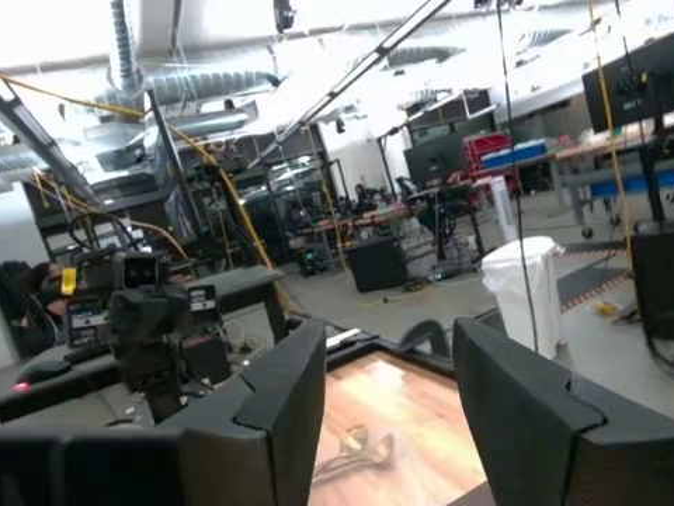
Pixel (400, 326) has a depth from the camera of 3.62 m.
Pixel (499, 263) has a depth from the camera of 2.34 m.
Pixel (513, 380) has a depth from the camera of 0.08 m.
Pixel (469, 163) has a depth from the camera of 4.67 m.
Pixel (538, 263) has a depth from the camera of 2.25 m.
